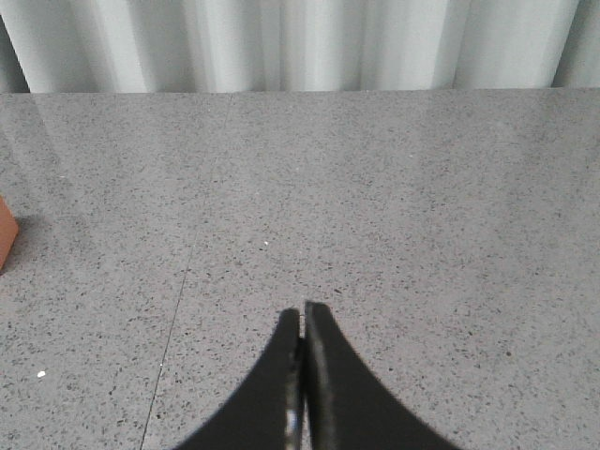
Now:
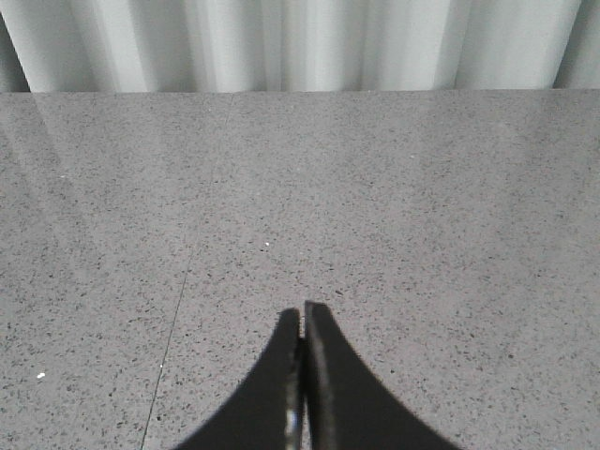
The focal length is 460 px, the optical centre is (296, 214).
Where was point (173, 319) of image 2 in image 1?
[173, 318]
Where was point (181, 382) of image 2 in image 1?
[180, 380]
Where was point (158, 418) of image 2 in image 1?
[158, 416]
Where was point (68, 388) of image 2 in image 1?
[69, 387]
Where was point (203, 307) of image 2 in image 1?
[203, 306]
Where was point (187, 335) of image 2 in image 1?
[186, 333]
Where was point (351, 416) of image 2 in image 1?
on the gripper
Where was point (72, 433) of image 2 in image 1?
[72, 431]
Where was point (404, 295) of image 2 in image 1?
[403, 294]
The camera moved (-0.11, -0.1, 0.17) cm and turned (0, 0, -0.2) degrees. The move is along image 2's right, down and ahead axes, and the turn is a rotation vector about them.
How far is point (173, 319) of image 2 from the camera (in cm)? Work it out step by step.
Match in image 1: (173, 318)
Lens distortion: small
Without the rotation = (173, 318) rotated by (0, 0, 0.2) degrees = (173, 318)
Disparity in y = 318 - 319 = -1 px, too small to triangulate
Depth ~ 34.2 cm
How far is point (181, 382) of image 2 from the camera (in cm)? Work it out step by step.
Match in image 1: (180, 380)
Lens distortion: small
Without the rotation = (180, 380) rotated by (0, 0, 0.2) degrees = (179, 380)
Disparity in x = 179 - 181 = -2 px, too small to triangulate
Depth ~ 30.4 cm
